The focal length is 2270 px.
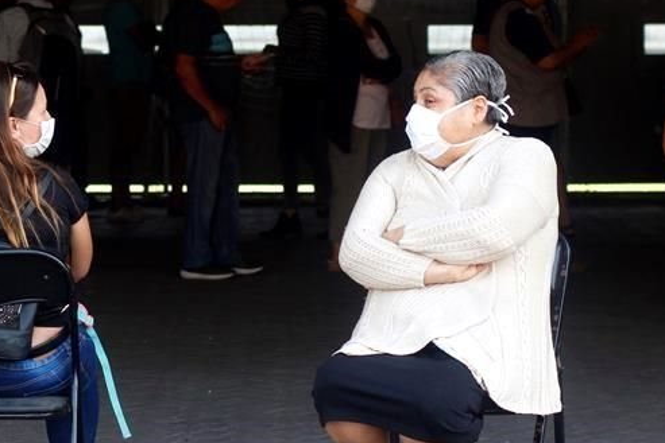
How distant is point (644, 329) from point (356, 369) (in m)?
5.50

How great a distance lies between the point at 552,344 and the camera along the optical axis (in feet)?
18.9

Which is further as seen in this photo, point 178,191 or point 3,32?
point 178,191

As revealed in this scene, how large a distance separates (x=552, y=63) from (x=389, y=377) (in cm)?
629

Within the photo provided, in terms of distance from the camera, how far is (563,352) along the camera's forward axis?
399 inches

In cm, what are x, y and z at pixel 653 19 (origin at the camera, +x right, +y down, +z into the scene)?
(264, -167, 1878)

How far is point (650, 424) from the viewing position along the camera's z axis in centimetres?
811

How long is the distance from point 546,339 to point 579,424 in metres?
2.53

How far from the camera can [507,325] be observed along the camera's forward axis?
559cm

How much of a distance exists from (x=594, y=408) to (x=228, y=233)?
4695 millimetres

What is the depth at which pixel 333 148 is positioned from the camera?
12.5m

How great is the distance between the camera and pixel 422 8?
736 inches

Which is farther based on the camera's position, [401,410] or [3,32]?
[3,32]

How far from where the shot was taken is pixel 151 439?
25.5ft

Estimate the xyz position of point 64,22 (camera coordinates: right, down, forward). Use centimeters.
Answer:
(-150, -111, 1258)

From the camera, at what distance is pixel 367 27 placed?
1241 centimetres

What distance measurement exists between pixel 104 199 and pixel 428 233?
43.0ft

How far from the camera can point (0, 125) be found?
5849 mm

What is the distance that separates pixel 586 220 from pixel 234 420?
9375mm

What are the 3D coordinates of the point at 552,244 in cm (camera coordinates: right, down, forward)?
(55, 6, 570)

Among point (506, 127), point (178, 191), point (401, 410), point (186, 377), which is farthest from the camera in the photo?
point (178, 191)

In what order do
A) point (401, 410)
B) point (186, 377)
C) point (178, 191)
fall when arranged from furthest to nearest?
point (178, 191) → point (186, 377) → point (401, 410)

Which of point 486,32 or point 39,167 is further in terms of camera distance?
point 486,32
